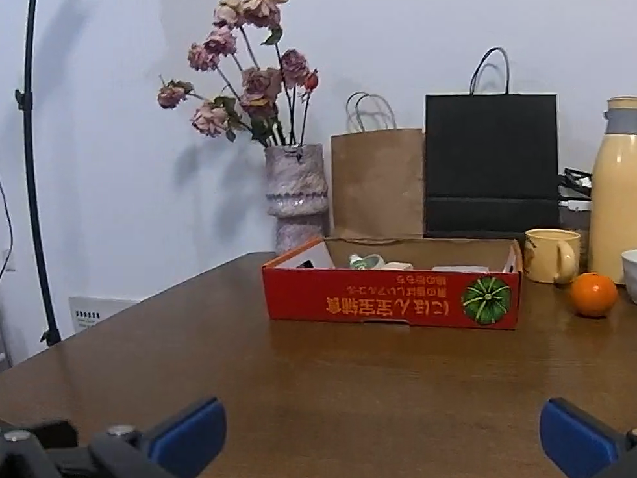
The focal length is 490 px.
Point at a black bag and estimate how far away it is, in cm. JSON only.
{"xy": [489, 151], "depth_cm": 86.5}
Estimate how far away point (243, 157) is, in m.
1.11
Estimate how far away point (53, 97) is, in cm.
120.5
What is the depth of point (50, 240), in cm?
134.6
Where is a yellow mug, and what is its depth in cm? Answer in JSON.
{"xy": [550, 251], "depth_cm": 75.2}
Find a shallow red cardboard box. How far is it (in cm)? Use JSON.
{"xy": [309, 283], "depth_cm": 60.9}
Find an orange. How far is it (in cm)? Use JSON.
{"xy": [594, 295], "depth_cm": 57.9}
